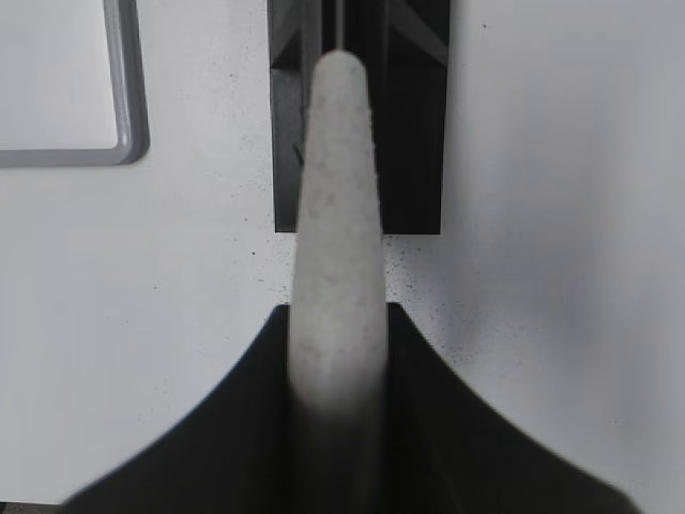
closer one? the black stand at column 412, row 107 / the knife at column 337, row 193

the knife

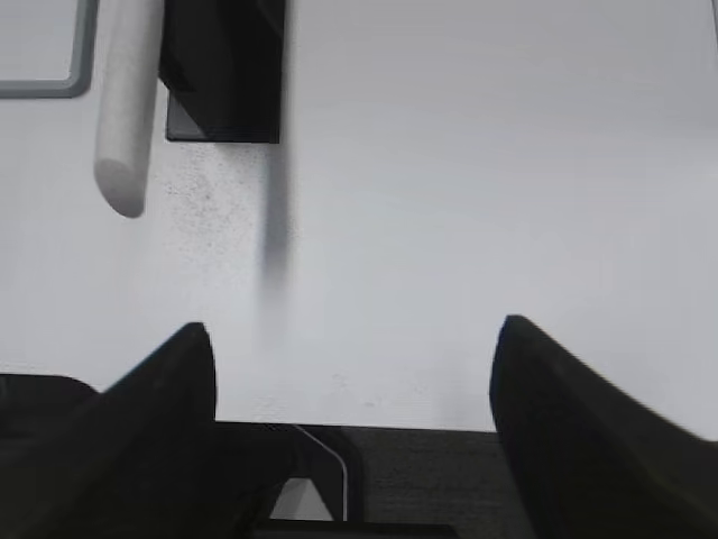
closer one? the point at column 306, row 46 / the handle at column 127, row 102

the handle at column 127, row 102

